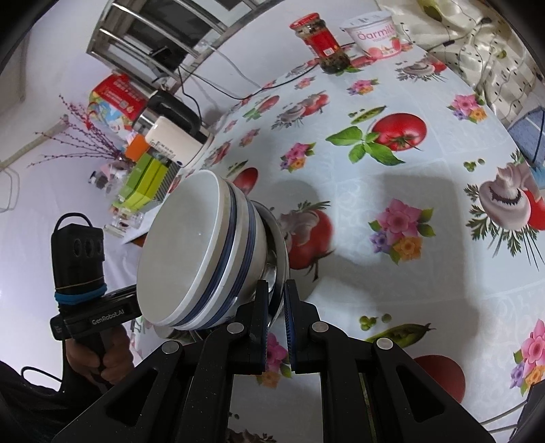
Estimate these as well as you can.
The spot at pixel (113, 254) lies at roughly 1010mm from the camera.
In this photo, of the spot at pixel (168, 258) and the spot at pixel (122, 252), the more distant one is the spot at pixel (122, 252).
Judging by eye, the spot at pixel (231, 192) is 119mm from the camera.
Seen from the camera, the spot at pixel (212, 355) lies at a depth of 61mm.
The distance from the camera to the spot at pixel (178, 112) comes out to 440mm.
